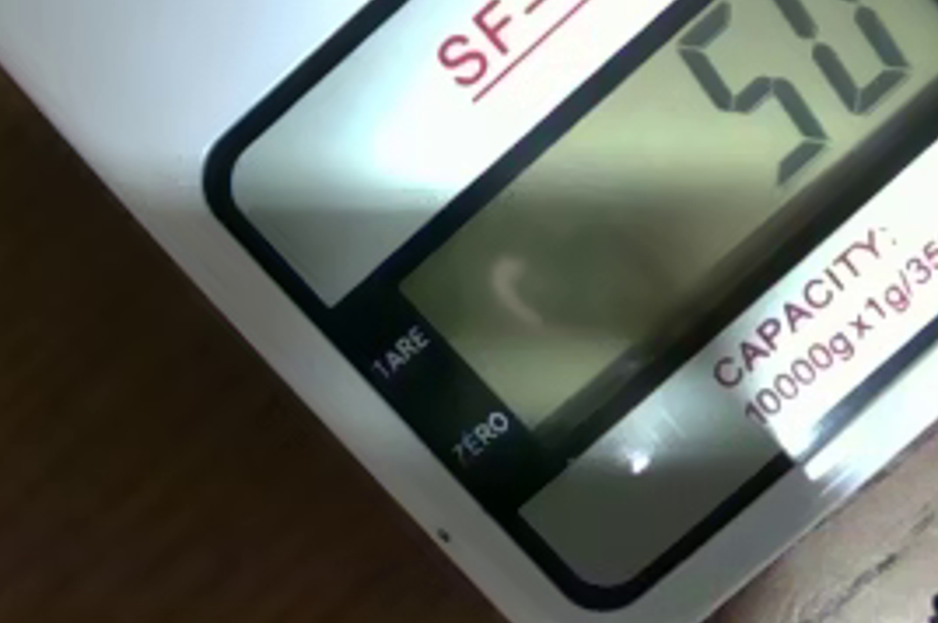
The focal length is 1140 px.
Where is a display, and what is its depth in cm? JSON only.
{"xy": [705, 155], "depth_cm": 10.0}
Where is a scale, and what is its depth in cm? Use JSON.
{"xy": [642, 29], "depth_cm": 9.8}
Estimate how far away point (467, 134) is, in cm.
9.9
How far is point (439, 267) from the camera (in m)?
0.10
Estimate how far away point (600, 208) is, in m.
0.10
